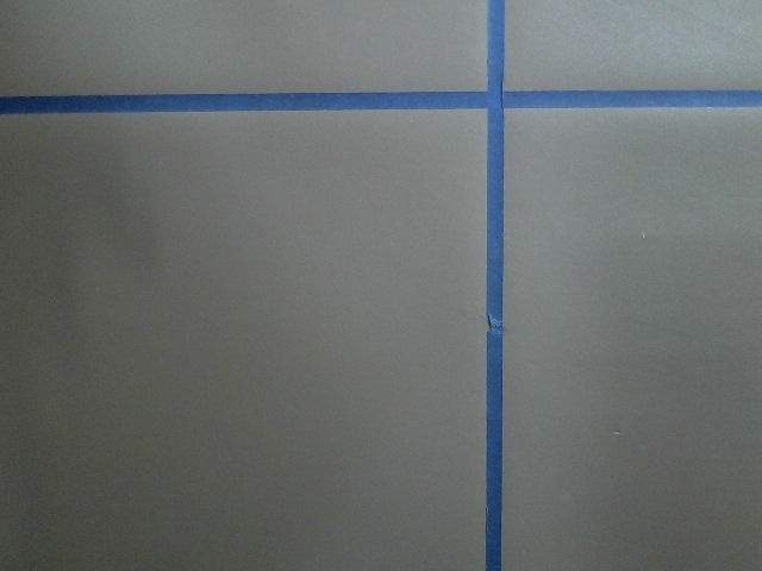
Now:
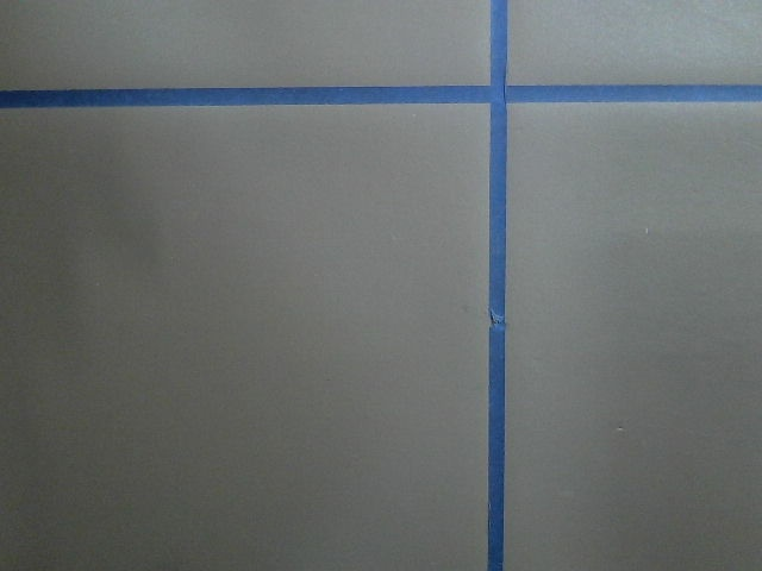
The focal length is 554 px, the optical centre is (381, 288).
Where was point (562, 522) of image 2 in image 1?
[560, 526]
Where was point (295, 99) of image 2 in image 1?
[294, 105]
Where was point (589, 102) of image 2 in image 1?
[586, 108]
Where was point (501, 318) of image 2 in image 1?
[499, 322]
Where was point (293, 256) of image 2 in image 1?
[292, 261]
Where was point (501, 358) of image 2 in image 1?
[499, 362]
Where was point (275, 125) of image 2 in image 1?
[274, 131]
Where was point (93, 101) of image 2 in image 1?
[93, 107]
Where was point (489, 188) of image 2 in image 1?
[487, 193]
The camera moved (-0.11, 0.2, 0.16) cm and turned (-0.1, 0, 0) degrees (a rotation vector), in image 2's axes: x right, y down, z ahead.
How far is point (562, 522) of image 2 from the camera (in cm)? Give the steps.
Same point in image 1: (560, 526)
Lens distortion: small
Corrected for the turn = (560, 526) rotated by (0.1, 0, 0) degrees = (560, 525)
Parallax in y = 525 - 522 = 3 px, too small to triangulate
Depth by eye ≈ 34.8 cm
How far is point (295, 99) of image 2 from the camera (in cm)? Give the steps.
Same point in image 1: (294, 105)
Lens distortion: small
Corrected for the turn = (294, 105) rotated by (0.1, 0, 0) degrees = (294, 104)
Parallax in y = 104 - 99 = 5 px, too small to triangulate
Depth by eye ≈ 32.4 cm
